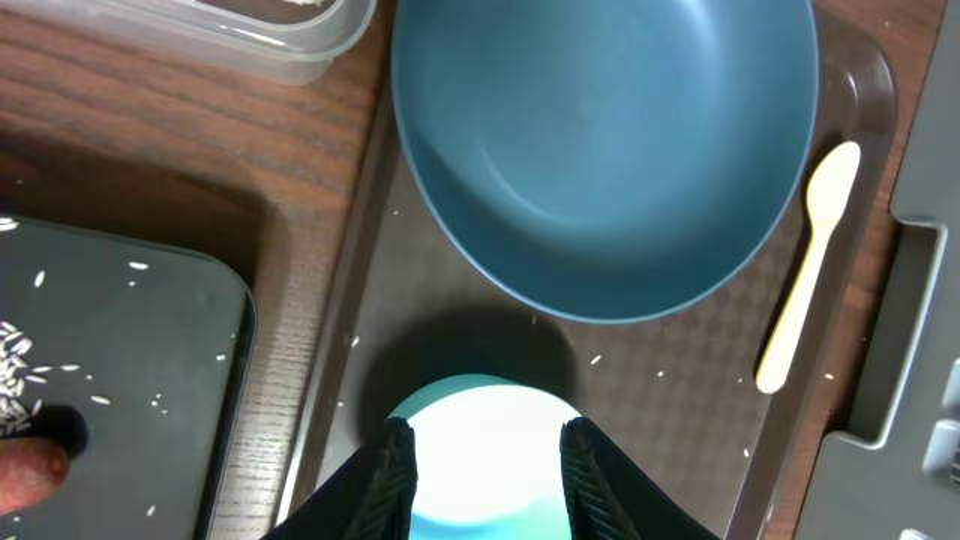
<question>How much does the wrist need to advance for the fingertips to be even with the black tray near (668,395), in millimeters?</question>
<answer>That'd be 158 millimeters.</answer>
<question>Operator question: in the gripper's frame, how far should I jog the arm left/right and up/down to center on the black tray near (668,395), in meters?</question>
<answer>It's 0.111 meters to the right and 0.123 meters down.</answer>
